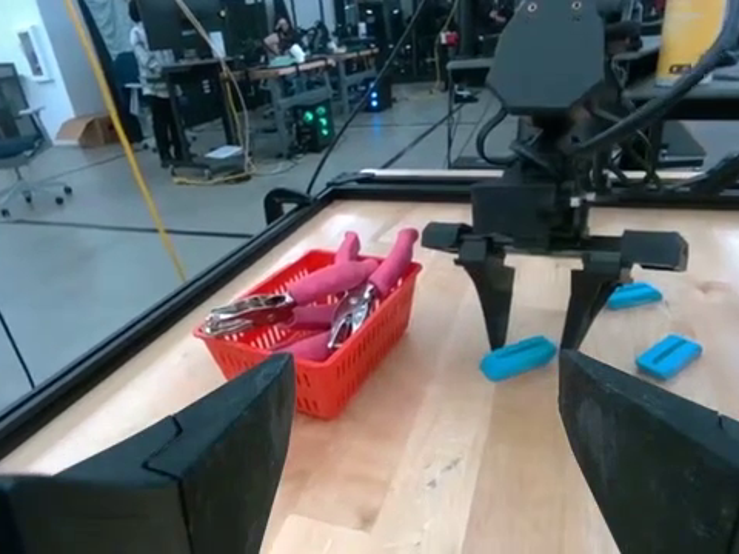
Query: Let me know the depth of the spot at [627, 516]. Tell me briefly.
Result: Seen from the camera, the spot at [627, 516] lies at a depth of 8.0 centimeters.
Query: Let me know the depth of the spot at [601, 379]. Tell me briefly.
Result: Seen from the camera, the spot at [601, 379] lies at a depth of 8.8 centimeters.
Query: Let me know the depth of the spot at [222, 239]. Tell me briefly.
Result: Seen from the camera, the spot at [222, 239] lies at a depth of 312.2 centimeters.
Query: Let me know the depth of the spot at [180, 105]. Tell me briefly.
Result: Seen from the camera, the spot at [180, 105] lies at a depth of 444.1 centimeters.
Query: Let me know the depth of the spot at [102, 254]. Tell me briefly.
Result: Seen from the camera, the spot at [102, 254] lies at a depth of 307.9 centimeters.
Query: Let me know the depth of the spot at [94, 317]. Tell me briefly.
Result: Seen from the camera, the spot at [94, 317] lies at a depth of 234.2 centimeters.
